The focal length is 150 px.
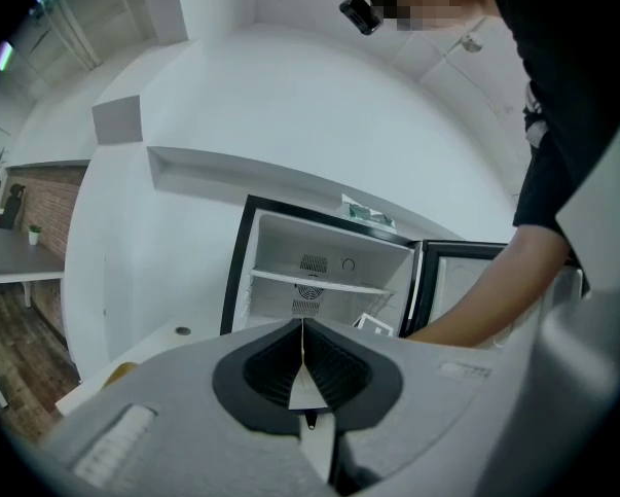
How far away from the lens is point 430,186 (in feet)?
2.46

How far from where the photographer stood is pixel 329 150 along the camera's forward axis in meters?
0.58

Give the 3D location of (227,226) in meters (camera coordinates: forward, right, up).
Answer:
(0.610, -0.351, 0.091)

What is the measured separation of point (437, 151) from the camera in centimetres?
81.9

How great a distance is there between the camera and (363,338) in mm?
74

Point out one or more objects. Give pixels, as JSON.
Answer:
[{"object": "open fridge", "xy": [319, 279]}]

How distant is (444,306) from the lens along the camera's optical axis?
0.857 feet

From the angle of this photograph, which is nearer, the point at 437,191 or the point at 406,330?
the point at 406,330

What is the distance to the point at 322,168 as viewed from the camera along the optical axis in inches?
22.52

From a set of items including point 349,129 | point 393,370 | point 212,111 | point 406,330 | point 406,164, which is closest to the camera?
point 393,370

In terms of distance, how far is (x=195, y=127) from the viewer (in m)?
0.44

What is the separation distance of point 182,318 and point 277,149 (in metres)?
0.82

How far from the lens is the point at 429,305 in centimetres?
27.9

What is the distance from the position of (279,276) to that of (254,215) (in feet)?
0.44

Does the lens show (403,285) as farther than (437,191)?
No

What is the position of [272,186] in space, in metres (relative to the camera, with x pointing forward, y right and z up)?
(0.667, -0.169, 0.283)

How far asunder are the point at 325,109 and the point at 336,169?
0.34m

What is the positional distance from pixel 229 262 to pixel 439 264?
69.5 cm
